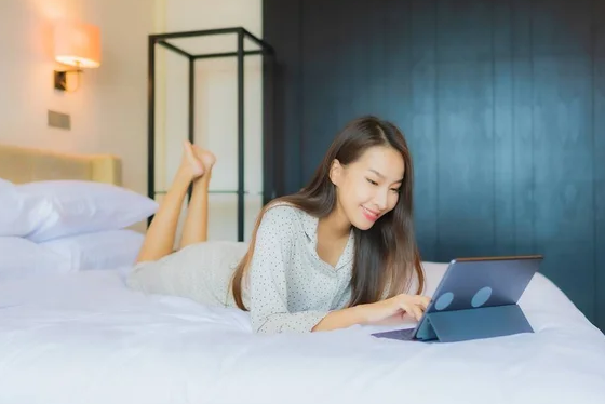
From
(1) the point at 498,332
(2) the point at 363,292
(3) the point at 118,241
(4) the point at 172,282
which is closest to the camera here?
(1) the point at 498,332

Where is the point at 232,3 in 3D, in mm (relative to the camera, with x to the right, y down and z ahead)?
(-401, -1140, 3702)

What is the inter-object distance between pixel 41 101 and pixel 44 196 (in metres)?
0.82

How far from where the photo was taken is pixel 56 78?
2.69 m

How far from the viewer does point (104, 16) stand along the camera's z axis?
308 cm

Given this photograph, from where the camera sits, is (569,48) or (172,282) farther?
(569,48)

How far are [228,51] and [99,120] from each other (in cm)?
99

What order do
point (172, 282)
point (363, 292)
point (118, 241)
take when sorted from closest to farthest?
point (363, 292), point (172, 282), point (118, 241)

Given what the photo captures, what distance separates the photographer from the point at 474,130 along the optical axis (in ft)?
10.9

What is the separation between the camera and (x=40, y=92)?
259 centimetres

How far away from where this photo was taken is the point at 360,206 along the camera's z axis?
55.6 inches

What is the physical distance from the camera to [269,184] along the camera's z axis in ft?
11.7

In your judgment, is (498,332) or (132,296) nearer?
(498,332)

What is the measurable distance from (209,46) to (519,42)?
1.71 metres

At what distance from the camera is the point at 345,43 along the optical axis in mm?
3486

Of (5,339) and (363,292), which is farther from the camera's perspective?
(363,292)

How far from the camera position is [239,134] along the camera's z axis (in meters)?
3.15

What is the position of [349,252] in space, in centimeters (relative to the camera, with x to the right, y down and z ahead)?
(11, 12, 157)

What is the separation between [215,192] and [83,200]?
1382 millimetres

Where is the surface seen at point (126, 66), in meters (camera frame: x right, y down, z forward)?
(-0.89, -0.69, 3.26)

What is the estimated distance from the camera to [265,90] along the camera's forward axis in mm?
3580

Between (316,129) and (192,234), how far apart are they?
1.30 m

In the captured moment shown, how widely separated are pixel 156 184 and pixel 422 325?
2.82 m
